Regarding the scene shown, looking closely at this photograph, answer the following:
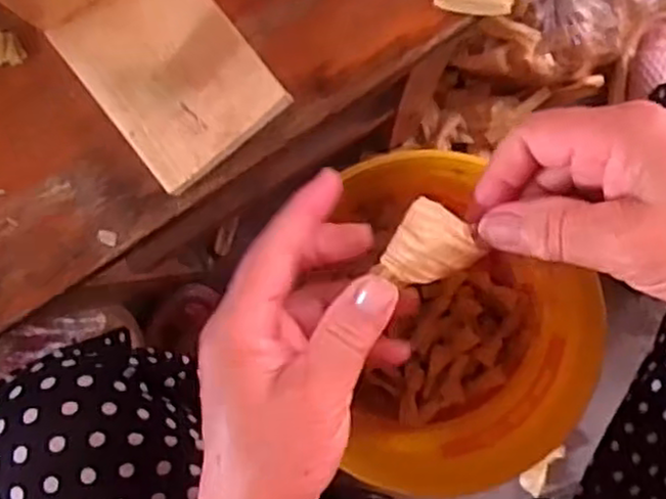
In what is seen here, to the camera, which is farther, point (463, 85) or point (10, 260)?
point (463, 85)

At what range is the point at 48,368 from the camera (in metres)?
0.381

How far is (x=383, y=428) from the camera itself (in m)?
0.693

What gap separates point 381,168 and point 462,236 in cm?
29.5

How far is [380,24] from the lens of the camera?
37.0 centimetres

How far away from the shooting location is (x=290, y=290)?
0.328 meters

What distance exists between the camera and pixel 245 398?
10.98 inches

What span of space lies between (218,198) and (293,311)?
0.310 metres

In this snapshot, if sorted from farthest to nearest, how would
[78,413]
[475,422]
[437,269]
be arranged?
[475,422] > [78,413] > [437,269]

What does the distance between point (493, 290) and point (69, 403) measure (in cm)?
46.0

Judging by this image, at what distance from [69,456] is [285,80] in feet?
0.704

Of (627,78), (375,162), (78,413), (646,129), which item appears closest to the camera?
(646,129)

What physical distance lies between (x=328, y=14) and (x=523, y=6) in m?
0.396

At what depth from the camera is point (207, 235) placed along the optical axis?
24.50 inches

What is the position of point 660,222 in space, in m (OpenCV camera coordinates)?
(0.110, -0.009, 0.256)

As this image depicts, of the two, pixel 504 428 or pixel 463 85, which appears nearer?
pixel 504 428

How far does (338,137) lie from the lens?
0.584 metres

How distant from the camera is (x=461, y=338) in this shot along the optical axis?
2.323 feet

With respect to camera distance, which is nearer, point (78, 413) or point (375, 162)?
point (78, 413)

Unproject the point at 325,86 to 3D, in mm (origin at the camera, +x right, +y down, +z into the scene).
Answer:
(-4, -82, 373)

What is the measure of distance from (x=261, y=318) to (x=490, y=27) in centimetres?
51.5

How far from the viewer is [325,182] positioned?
0.312 m

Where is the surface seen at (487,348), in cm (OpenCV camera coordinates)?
(14.9, 9.6, 72.7)
